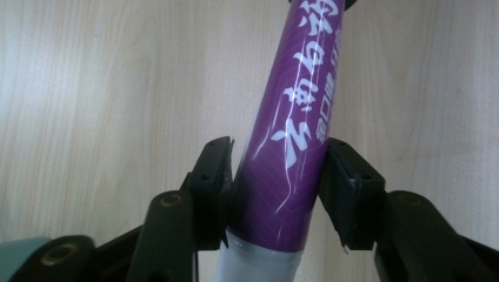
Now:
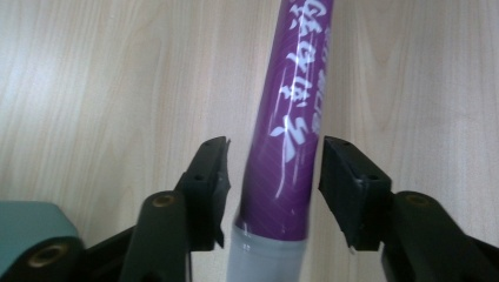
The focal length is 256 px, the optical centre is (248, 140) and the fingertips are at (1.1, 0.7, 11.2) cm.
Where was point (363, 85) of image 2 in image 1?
[377, 106]
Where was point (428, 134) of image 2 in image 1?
[456, 163]
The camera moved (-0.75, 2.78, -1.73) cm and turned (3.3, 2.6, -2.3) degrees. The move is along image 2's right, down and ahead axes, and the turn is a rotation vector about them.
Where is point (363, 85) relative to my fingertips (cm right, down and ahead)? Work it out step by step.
In image 1: (377, 106)
Lens distortion: small
Without the rotation = (377, 106) rotated by (-3.3, -2.6, 2.3) degrees = (363, 126)
Disparity in y = 126 - 85 = 41 px
Pixels from centre = 126 - 140 = -14 px
Depth = (focal length * move down - pixels from centre * move ahead) / disparity = (256 * 2.78 - (-14) * (-1.73)) / 41 = (711.68 - 24.22) / 41 = 687.46 / 41 = 16.8 cm
Right of the camera = (x - centre x) * depth / focal length = (363 - 248) * 16.8 / 256 = 7.5 cm
Down from the camera = (y - centre y) * depth / focal length = (85 - 140) * 16.8 / 256 = -3.6 cm
From the fingertips = (right, down, depth) - fingertips = (7.5, -3.6, 16.8) - (1.1, 0.7, 11.2) = (6.4, -4.3, 5.6) cm
Would the fingertips close on that exact spot? no
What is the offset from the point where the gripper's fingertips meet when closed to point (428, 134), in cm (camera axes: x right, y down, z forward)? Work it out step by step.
In image 1: (456, 163)
Lens distortion: small
Without the rotation = (456, 163) rotated by (-3.3, -2.6, 2.3) degrees = (438, 185)
Disparity in y = 185 - 134 = 51 px
Pixels from centre = 185 - 140 = 45 px
Depth = (focal length * move down - pixels from centre * move ahead) / disparity = (256 * 2.78 - 45 * (-1.73)) / 51 = (711.68 - (-77.85)) / 51 = 789.53 / 51 = 15.5 cm
Right of the camera: about 11.1 cm
Down from the camera: about -0.4 cm
From the fingertips = (right, down, depth) - fingertips = (11.1, -0.4, 15.5) - (1.1, 0.7, 11.2) = (10.0, -1.1, 4.3) cm
Would the fingertips close on that exact spot? no
